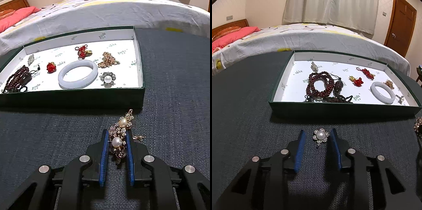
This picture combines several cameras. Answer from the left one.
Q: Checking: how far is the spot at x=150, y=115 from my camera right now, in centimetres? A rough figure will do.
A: 15 centimetres
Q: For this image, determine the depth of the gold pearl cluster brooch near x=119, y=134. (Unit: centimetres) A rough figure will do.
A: 12 centimetres
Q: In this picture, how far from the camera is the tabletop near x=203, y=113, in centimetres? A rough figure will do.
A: 14 centimetres
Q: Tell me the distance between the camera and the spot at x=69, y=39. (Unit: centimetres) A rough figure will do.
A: 30 centimetres
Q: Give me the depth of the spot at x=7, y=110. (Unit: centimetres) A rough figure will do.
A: 20 centimetres
